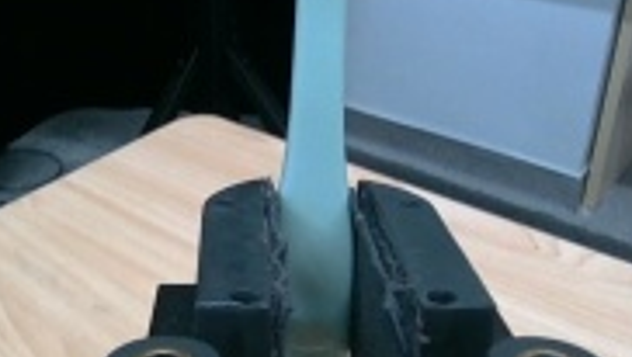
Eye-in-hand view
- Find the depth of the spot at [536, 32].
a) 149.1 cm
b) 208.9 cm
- a) 149.1 cm
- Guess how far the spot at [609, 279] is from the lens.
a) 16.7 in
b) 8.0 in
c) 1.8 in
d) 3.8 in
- a) 16.7 in
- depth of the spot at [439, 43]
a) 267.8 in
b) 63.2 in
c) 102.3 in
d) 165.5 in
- b) 63.2 in
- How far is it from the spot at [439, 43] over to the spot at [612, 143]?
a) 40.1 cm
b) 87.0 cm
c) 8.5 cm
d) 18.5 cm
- a) 40.1 cm
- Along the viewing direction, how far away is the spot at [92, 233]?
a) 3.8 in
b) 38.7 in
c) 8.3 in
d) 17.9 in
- d) 17.9 in
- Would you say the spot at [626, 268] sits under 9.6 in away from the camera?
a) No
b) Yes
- a) No
